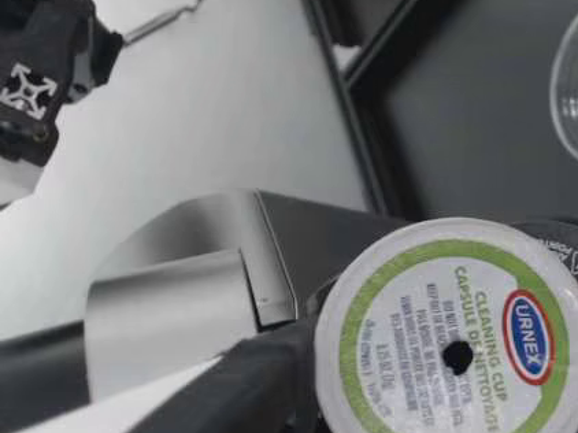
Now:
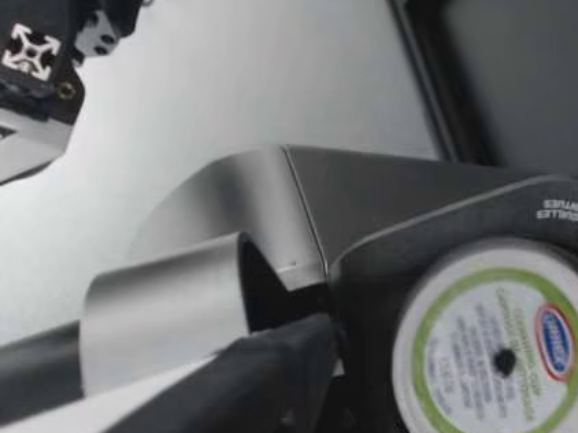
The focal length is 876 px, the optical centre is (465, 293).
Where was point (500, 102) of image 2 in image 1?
[439, 184]
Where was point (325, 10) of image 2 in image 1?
[270, 89]
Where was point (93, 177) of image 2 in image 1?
[22, 235]
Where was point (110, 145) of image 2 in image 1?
[41, 205]
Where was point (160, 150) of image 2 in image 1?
[94, 212]
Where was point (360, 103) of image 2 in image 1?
[300, 179]
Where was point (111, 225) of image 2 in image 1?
[36, 284]
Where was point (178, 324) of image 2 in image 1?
[182, 326]
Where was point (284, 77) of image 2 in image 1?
[225, 149]
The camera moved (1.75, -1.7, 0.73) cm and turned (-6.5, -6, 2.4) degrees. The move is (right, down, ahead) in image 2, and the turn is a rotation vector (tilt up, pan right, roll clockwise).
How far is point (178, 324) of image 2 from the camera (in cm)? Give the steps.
Match in image 1: (182, 326)
Lens distortion: small
Corrected for the turn = (182, 326) rotated by (6.5, 6, -2.4) degrees = (280, 237)
Disparity in x = 280 - 178 = 102 px
Pixels from centre = 280 - 465 = -185 px
Depth = (focal length · move right - pixels from centre · move ahead) / disparity = (876 · 1.75 - (-185) · 0.73) / 102 = (1533 - (-135.05)) / 102 = 1668.05 / 102 = 16.4 cm
